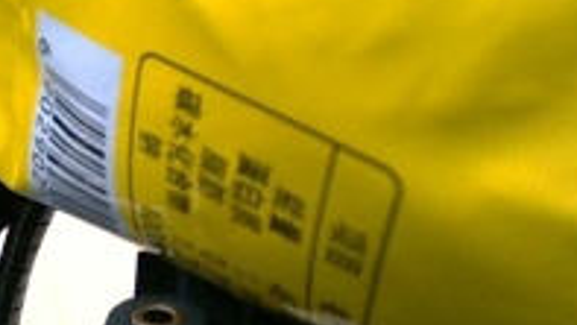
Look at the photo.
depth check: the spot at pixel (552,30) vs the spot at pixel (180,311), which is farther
the spot at pixel (180,311)
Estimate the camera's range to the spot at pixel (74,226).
roughly 37.1cm
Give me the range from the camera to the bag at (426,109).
roughly 5.4cm
